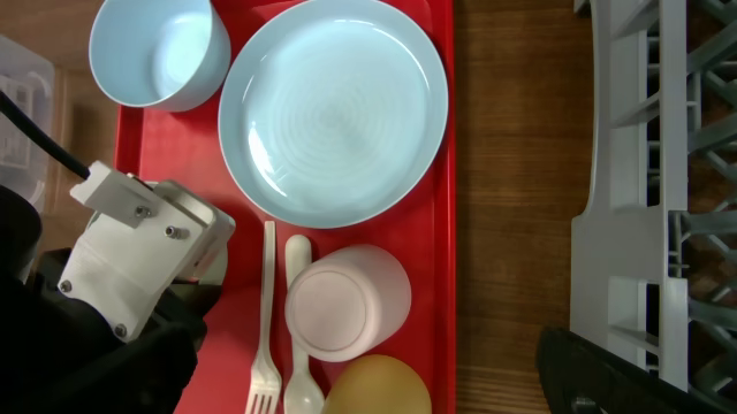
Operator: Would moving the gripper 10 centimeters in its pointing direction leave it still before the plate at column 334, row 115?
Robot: yep
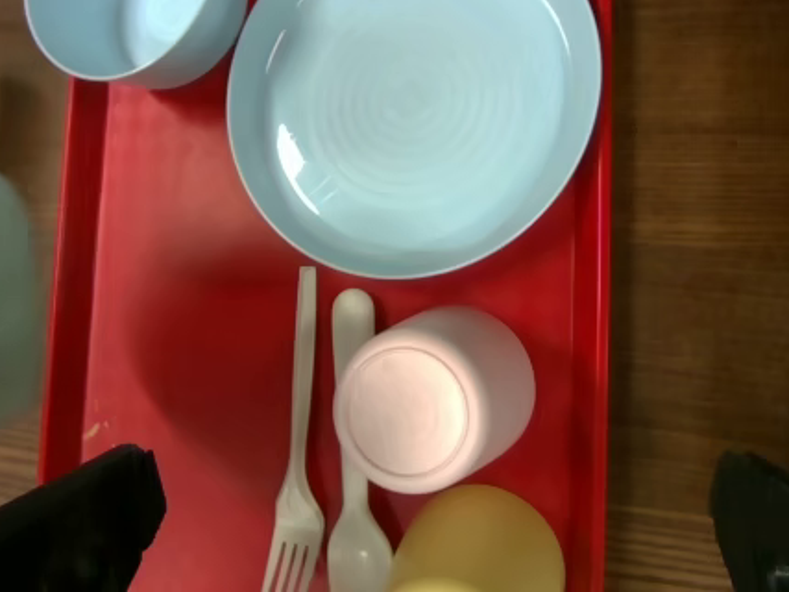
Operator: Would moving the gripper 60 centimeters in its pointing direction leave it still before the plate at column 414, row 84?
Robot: nope
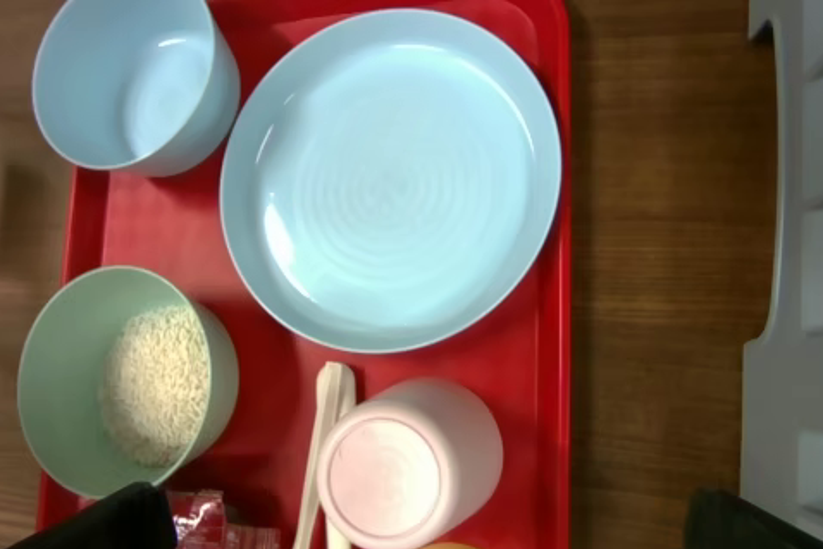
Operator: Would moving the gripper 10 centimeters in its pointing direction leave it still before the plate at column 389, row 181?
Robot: yep
